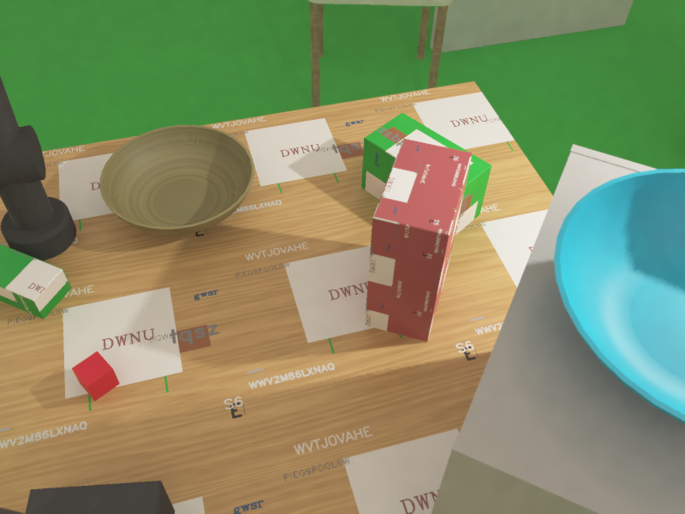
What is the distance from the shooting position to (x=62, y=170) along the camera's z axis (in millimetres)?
810

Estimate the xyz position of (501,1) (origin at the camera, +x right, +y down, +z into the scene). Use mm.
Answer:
(584, -939, 2512)

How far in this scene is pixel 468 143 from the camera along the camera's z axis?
855 mm

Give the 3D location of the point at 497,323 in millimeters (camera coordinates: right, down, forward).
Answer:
(153, 66, 677)

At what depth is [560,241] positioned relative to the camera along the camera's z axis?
354mm

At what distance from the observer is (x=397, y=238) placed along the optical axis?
56.5 cm

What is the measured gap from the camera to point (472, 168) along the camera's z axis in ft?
2.34

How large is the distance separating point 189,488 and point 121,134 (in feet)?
6.25

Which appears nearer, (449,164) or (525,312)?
(525,312)

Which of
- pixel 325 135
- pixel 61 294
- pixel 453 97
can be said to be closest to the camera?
pixel 61 294

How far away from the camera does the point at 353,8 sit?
9.222ft

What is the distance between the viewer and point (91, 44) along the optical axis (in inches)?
102.81

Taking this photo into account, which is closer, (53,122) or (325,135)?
(325,135)

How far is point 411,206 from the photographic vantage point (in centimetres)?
56.4

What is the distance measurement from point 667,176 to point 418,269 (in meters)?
0.24

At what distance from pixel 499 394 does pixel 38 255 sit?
1.781 feet

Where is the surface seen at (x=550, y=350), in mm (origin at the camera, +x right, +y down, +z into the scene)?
(108, 49, 356)

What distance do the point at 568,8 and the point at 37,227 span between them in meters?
2.44

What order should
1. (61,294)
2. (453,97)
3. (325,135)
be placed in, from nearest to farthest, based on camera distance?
(61,294) < (325,135) < (453,97)

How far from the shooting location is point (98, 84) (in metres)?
2.45

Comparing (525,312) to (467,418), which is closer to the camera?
(467,418)

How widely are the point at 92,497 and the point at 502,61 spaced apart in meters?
2.42

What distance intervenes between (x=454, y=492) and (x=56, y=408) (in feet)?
1.33
